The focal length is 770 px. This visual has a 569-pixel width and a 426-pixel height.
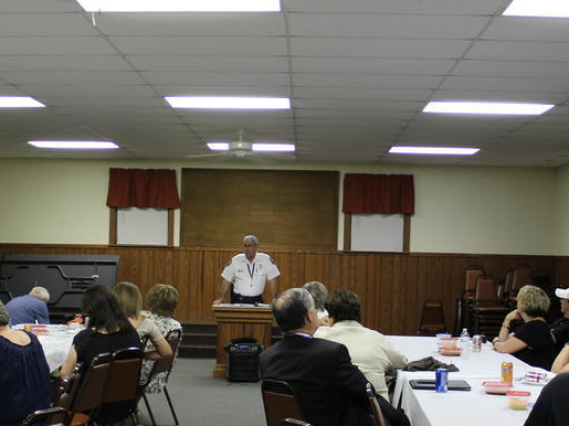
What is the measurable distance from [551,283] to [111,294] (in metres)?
9.02

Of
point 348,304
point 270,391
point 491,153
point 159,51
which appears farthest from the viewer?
point 491,153

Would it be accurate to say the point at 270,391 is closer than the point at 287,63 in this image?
Yes

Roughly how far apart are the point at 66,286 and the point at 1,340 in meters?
8.60

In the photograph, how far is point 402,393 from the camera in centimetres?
466

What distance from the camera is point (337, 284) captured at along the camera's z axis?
1252 cm

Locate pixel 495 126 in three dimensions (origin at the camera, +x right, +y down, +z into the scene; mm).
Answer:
(2373, -967, 8879)

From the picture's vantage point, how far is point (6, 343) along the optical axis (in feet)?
12.0

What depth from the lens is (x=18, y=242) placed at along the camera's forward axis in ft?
41.9

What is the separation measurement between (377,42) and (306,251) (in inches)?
283

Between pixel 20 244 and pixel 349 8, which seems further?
pixel 20 244

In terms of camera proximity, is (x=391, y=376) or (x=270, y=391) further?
(x=391, y=376)

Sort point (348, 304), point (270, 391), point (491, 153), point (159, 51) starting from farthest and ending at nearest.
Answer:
point (491, 153), point (159, 51), point (348, 304), point (270, 391)

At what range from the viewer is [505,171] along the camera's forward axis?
1278cm

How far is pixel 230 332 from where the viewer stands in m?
9.23

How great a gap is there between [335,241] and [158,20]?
788 cm

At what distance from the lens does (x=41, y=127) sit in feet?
31.3

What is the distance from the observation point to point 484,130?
9.20 meters

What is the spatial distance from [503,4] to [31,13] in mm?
2951

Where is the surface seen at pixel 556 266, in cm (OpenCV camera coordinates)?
(430, 86, 1238)

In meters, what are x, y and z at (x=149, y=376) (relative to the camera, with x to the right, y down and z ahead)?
(-1.04, 1.27, 5.84)

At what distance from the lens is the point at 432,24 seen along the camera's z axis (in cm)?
513

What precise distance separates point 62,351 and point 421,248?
7.73m
